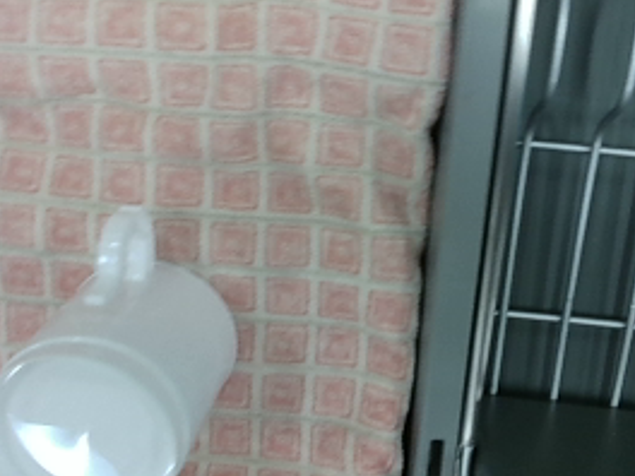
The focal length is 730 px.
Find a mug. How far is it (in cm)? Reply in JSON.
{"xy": [92, 417], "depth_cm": 24.0}
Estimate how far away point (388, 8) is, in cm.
26.9
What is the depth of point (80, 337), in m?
0.24
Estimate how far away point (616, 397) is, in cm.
36.5
